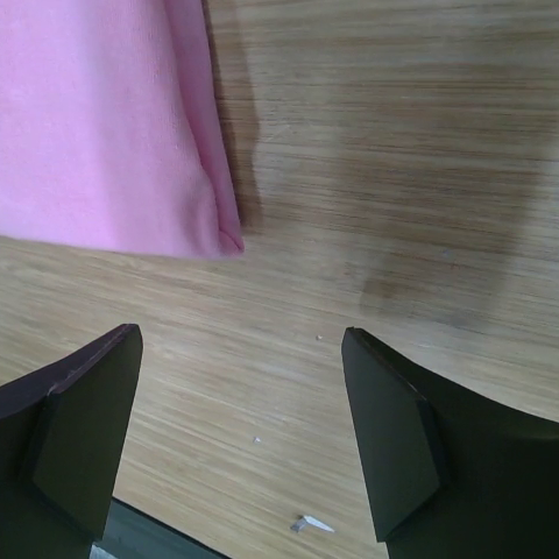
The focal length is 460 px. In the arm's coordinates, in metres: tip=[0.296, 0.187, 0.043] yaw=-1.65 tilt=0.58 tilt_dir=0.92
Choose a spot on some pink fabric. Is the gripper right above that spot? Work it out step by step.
Pink fabric: pixel (55, 121)
Where the gripper would land: (278, 290)
Gap right in the image: about -0.070 m
Gap up in the image: about 0.059 m
Image right, in the arm's axes = (cos(yaw), sin(yaw)) = (cos(-1.65), sin(-1.65)) = (-0.079, -0.997)
Image up, in the arm's axes = (-sin(yaw), cos(yaw)) = (0.997, -0.079)
Move = gap right * image right + gap up * image up = -0.070 * (-0.079, -0.997) + 0.059 * (0.997, -0.079) = (0.064, 0.065) m
New position = tip + move = (0.296, 0.187) + (0.064, 0.065) = (0.360, 0.252) m
Length of the move = sqrt(0.064^2 + 0.065^2) = 0.091 m
Lined up (within 0.02 m)? 0.091 >= 0.02, so no
